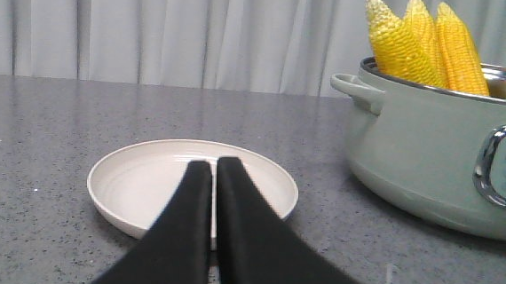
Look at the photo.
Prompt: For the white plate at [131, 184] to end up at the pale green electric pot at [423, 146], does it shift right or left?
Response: right

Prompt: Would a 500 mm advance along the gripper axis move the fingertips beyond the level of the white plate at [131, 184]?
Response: yes

